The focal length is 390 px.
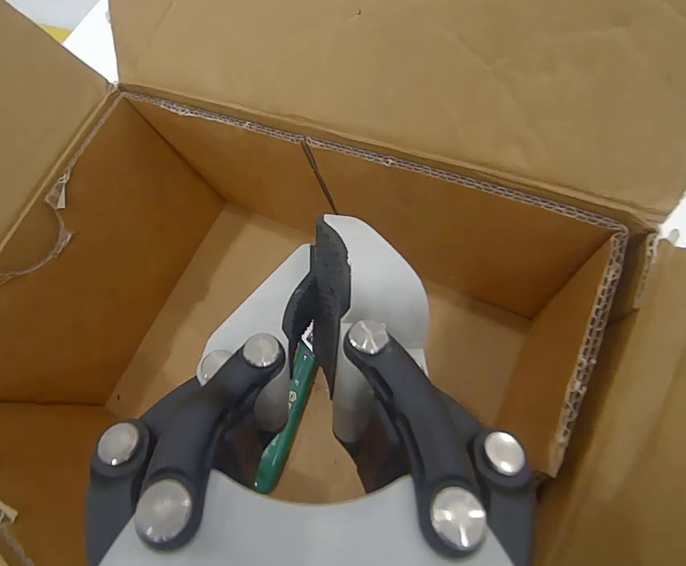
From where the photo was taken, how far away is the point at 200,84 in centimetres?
20.2

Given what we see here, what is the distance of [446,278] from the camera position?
285mm

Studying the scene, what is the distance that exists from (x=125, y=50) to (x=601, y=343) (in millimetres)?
290

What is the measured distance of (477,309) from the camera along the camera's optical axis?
11.62 inches

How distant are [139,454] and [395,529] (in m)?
0.045

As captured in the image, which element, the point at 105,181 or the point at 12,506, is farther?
the point at 105,181

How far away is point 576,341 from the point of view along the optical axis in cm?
14.4

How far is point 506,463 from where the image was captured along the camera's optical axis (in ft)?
0.236

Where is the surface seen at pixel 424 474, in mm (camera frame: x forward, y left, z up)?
(67, -13, -32)

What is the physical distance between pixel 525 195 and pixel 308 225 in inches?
7.70

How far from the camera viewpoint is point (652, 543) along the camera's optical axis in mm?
102

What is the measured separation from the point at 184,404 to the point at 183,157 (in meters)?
0.273

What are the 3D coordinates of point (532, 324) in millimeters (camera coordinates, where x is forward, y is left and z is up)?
(271, -127, -28)

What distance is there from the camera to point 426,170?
16.7 cm

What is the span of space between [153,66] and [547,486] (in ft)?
0.910

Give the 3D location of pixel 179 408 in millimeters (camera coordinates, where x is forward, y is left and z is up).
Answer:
(75, 32, -24)

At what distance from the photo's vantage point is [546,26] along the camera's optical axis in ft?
0.402

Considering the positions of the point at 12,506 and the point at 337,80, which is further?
the point at 12,506

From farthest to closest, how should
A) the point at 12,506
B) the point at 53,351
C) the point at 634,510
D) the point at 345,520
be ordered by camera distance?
the point at 53,351
the point at 12,506
the point at 634,510
the point at 345,520

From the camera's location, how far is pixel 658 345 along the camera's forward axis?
0.122 meters

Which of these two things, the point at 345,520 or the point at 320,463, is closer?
the point at 345,520

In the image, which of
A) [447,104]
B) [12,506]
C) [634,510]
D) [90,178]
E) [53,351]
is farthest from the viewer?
[53,351]

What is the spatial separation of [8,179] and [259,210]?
0.184 m
